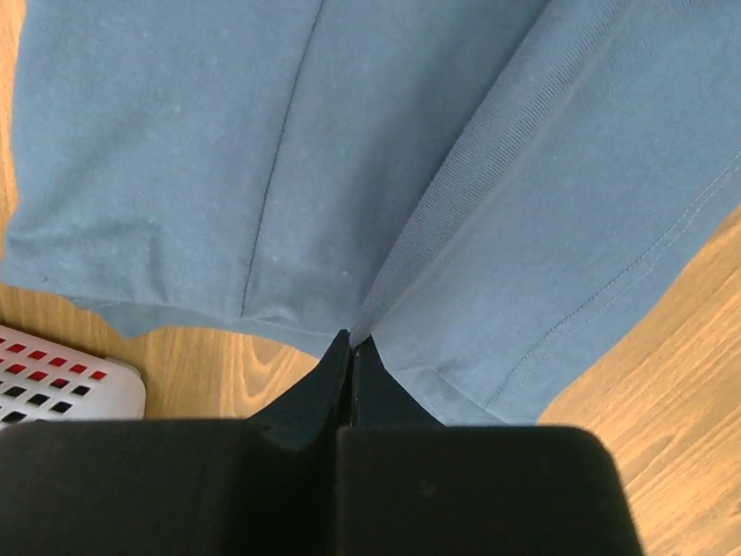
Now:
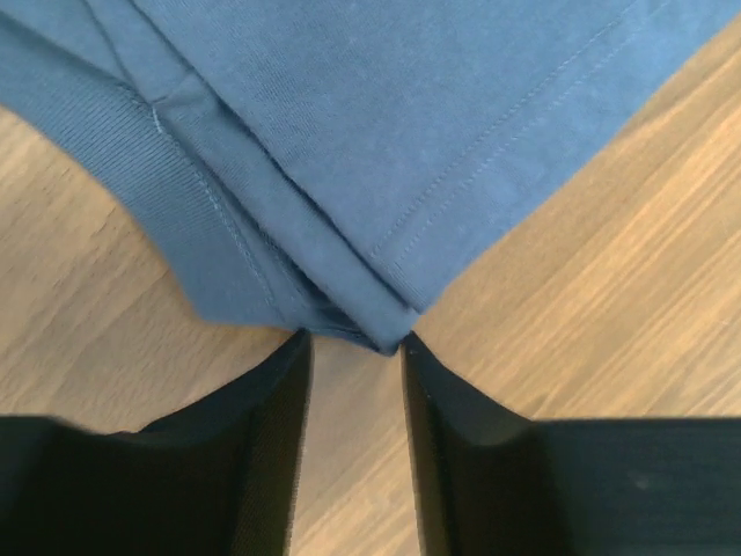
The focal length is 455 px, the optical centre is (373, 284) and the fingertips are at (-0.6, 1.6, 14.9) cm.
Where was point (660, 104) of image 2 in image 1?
[718, 228]
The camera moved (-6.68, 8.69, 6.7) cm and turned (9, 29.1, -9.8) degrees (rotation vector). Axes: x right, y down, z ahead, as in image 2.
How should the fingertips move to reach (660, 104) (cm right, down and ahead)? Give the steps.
Same point in image 1: (718, 228)
Lens distortion: small
With the camera's turn undone = (718, 228) rotated by (-9, -29.1, 9.8) degrees = (436, 335)
Shift in y = 335 − 104 = 231 px
Pixels from centre = 335 − 284 = 51 px
Depth = (focal length × move down − pixels from centre × move ahead) / shift = (455 × 8.69 − 51 × 6.7) / 231 = (3953.95 − 341.7) / 231 = 3612.25 / 231 = 15.6 cm
Right of the camera ≈ 10.0 cm
Down from the camera ≈ -6.3 cm
Offset = (right, down, depth) − fingertips = (10.0, -6.3, 15.6) − (-0.6, 1.6, 14.9) = (10.6, -7.9, 0.7) cm
Between the fingers? no
